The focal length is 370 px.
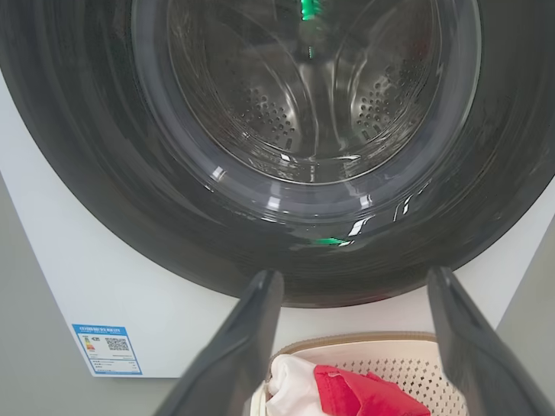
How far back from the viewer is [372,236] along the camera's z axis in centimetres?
40.3

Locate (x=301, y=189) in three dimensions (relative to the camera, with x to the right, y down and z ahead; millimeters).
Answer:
(29, -20, 441)

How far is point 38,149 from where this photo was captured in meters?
0.417

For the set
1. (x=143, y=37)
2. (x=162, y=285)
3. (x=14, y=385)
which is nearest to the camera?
(x=143, y=37)

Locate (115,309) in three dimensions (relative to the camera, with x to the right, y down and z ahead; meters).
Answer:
(-0.209, 0.136, 0.529)

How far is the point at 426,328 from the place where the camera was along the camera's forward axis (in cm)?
50.2

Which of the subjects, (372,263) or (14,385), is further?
(14,385)

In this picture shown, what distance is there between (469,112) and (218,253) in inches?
11.59

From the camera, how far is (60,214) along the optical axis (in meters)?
0.458

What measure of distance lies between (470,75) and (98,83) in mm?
330

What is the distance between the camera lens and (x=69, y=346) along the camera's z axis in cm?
68.7

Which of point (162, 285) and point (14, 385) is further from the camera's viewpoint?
point (14, 385)

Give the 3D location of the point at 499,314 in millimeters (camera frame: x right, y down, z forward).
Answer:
(324, 155, 482)

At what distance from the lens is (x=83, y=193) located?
1.319 feet

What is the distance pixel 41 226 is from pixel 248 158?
24.3 cm

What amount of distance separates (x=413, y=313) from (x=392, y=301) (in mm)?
43

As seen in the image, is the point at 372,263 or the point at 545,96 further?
the point at 372,263

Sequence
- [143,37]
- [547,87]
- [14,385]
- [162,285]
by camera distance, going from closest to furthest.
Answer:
[547,87]
[143,37]
[162,285]
[14,385]

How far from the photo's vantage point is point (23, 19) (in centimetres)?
32.7

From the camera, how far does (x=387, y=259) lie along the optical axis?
1.315 ft

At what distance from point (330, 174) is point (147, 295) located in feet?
0.930

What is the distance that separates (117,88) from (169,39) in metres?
0.066

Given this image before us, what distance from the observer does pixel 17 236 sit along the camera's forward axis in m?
0.953
